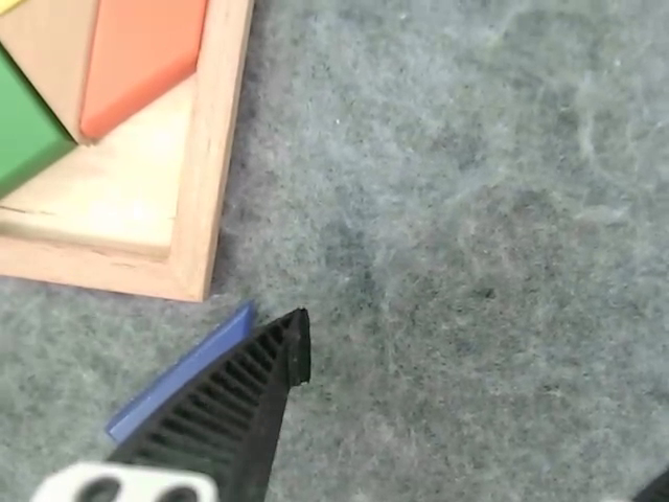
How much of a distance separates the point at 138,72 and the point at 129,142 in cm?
1.9

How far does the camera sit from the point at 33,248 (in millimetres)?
122

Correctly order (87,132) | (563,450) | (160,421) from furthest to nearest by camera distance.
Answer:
(563,450) > (87,132) > (160,421)

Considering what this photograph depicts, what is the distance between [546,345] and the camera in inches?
5.60

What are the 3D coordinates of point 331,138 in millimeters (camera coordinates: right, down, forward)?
(1, -31, 136)

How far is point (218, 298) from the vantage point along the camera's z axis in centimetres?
13.5

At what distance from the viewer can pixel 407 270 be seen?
0.453ft

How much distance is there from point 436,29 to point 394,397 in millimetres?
107

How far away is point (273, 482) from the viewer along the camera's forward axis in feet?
0.451

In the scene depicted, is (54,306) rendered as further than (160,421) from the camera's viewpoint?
Yes

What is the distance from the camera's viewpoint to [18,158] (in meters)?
0.118

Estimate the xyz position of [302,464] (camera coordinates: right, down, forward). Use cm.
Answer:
(-0.8, 6.3, 13.8)

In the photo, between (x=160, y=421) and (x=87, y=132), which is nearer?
(x=160, y=421)

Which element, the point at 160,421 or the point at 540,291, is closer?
the point at 160,421

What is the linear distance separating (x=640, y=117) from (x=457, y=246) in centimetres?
6.7

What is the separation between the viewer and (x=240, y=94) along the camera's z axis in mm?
134

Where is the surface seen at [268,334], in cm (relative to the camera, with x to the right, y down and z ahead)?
(-1.5, 2.1, 11.3)

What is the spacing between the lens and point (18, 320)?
13.1 centimetres

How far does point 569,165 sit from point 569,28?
0.040 m

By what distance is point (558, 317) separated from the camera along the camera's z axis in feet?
0.467

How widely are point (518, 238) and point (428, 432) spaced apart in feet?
0.206

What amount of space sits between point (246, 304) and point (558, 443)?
0.335 feet

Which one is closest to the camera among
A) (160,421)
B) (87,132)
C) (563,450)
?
(160,421)
